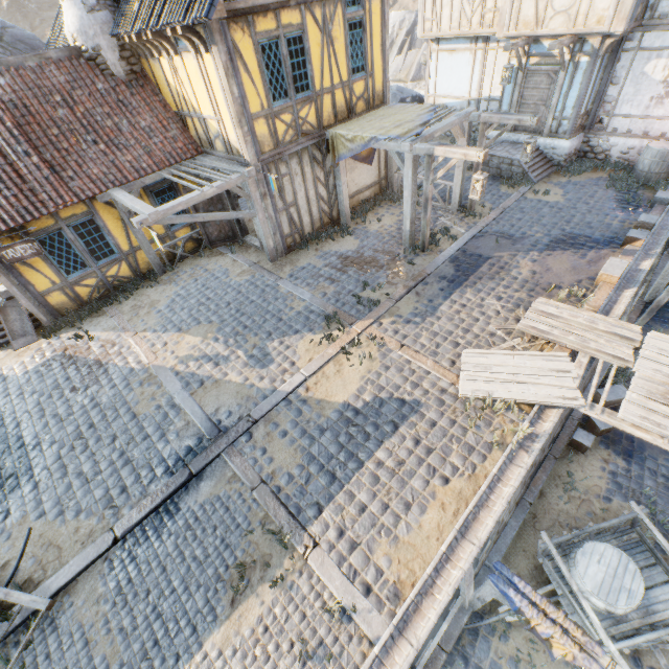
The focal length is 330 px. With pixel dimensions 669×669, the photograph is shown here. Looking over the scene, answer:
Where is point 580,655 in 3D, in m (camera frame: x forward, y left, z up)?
(4.12, -3.04, -3.96)

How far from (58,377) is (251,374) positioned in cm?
516

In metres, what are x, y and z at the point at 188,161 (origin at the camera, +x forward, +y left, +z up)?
(10.16, 4.43, 5.25)

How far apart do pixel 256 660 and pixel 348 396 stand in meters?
4.14

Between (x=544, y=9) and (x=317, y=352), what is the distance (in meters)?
13.5

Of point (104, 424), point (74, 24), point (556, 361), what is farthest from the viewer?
point (74, 24)

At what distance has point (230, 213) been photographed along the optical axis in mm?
9195

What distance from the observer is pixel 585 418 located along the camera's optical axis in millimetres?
9328

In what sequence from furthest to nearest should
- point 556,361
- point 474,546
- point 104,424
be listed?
point 104,424, point 556,361, point 474,546

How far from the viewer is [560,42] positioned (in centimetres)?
1027

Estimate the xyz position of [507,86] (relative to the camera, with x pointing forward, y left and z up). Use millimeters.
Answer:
(12984, -6715, 9637)

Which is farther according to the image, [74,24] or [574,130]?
[574,130]

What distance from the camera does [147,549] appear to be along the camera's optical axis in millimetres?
5438

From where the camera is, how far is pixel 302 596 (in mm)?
4742

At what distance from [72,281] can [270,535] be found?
9.36m

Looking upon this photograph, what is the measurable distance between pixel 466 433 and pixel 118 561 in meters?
6.19

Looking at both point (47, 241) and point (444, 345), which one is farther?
point (47, 241)

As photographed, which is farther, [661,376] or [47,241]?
[47,241]

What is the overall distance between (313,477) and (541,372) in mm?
4785

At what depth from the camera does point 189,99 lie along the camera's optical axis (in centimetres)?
927

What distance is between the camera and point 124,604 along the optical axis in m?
4.95

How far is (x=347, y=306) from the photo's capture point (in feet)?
29.4

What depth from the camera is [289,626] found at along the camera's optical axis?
14.9 ft
